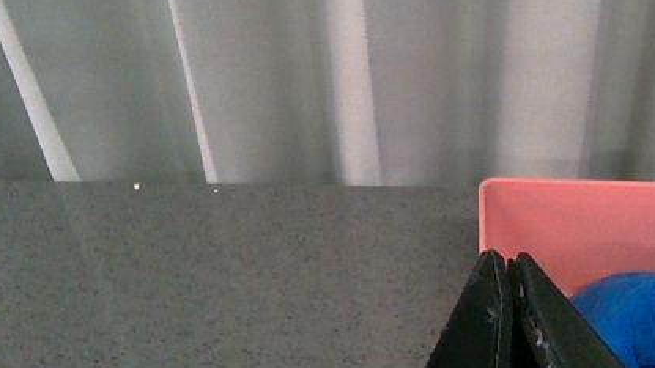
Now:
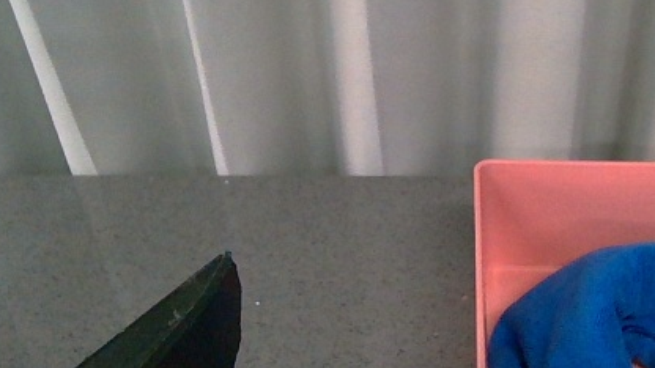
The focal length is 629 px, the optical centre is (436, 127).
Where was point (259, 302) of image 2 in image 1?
[246, 327]
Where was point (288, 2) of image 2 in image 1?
[282, 2]
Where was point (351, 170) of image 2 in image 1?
[348, 180]
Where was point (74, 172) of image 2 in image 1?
[56, 178]
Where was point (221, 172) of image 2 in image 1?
[210, 180]
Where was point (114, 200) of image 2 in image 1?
[96, 210]
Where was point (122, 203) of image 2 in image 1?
[104, 214]
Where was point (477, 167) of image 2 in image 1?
[482, 185]
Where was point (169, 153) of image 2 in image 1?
[156, 159]
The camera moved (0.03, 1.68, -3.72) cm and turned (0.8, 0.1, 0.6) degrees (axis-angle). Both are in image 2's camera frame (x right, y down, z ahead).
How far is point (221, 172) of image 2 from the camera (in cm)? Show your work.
In image 1: (210, 180)
Lens distortion: small
With the camera's turn undone = (210, 180) rotated by (-0.8, -0.1, -0.6) degrees = (209, 191)
Disparity in y = 191 - 172 = 19 px
Pixels from centre = 191 - 127 = 64 px
Depth = (focal length * move down - pixels from centre * move ahead) / disparity = (629 * 1.68 - 64 * (-3.72)) / 19 = (1056.72 - (-238.08)) / 19 = 1294.8 / 19 = 68.1 cm
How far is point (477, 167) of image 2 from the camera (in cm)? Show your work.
In image 1: (482, 185)
Lens distortion: small
With the camera's turn undone = (482, 185) rotated by (-0.8, -0.1, -0.6) degrees = (482, 193)
Disparity in y = 193 - 167 = 26 px
Pixels from centre = 193 - 127 = 66 px
Depth = (focal length * move down - pixels from centre * move ahead) / disparity = (629 * 1.68 - 66 * (-3.72)) / 26 = (1056.72 - (-245.52)) / 26 = 1302.24 / 26 = 50.1 cm
